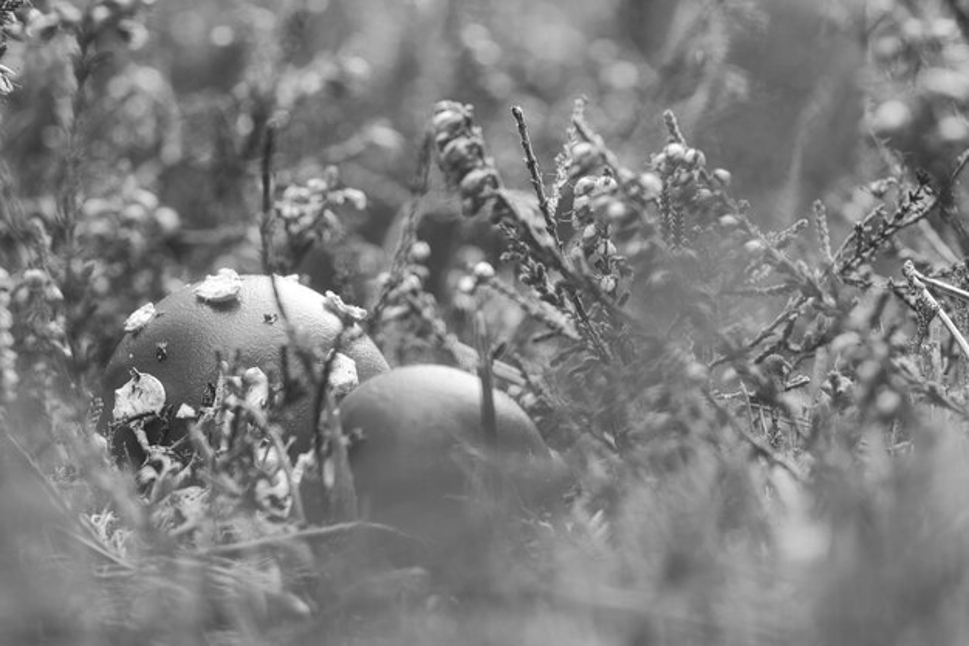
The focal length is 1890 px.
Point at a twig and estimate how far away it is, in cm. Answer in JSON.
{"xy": [316, 536], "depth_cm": 42.1}
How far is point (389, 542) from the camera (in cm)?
43.4
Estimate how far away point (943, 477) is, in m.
0.36
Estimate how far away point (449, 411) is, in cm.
46.8
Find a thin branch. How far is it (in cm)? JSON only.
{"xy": [267, 200], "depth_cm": 42.8}
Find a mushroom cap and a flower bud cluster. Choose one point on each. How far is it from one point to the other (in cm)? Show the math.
Mushroom cap: pixel (229, 338), depth: about 54.4 cm
Flower bud cluster: pixel (599, 230), depth: about 51.7 cm
Gap across the image: about 10.9 cm
Depth gap = 54.4 - 51.7 = 2.7 cm
Straight-line distance = sqrt(gap across the image^2 + depth gap^2) = sqrt(10.9^2 + 2.7^2) = 11.2 cm
